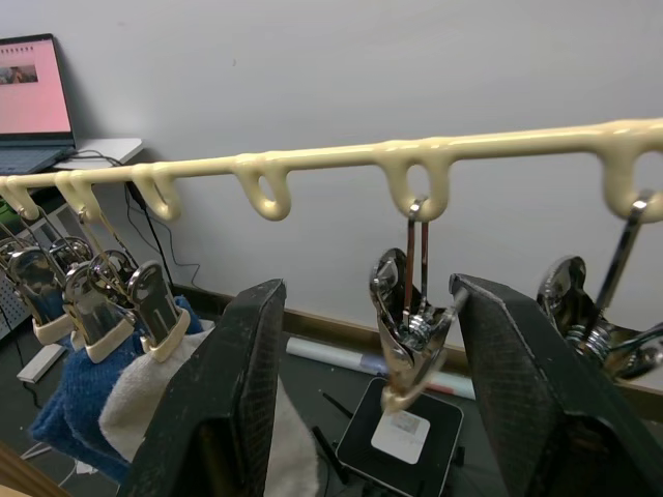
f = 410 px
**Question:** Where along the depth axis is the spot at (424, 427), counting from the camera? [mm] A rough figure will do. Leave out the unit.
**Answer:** 900

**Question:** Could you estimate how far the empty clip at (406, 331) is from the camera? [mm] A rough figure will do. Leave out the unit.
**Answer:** 104

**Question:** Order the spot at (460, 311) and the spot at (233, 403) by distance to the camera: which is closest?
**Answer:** spot at (233, 403)

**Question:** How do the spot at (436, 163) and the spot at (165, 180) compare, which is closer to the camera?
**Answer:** spot at (436, 163)

